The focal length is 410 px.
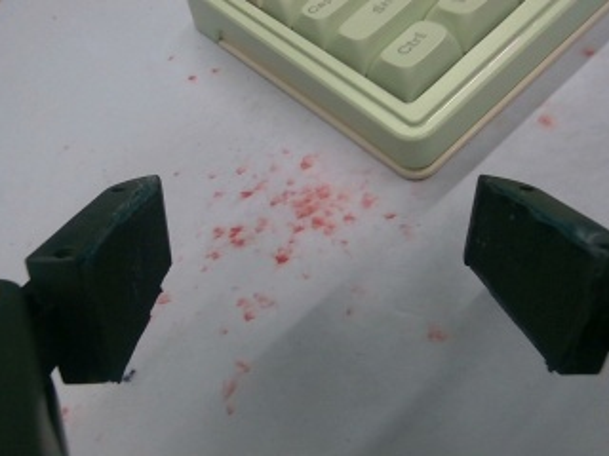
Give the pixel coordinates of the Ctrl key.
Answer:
[413, 57]

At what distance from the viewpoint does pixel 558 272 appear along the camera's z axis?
0.082 m

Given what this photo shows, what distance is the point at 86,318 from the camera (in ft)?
0.241

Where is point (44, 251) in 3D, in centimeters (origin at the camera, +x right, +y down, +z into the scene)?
(-4.6, 0.4, 7.1)

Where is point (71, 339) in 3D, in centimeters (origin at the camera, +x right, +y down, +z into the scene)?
(-4.3, 2.1, 7.5)

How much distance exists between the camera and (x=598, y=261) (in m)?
0.073

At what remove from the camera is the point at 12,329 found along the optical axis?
0.200 feet

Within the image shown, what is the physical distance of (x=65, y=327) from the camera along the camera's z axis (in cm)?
7.4

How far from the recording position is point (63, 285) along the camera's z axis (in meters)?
0.071

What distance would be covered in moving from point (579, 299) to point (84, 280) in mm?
89

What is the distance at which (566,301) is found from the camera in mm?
80

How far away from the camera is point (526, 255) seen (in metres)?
0.091
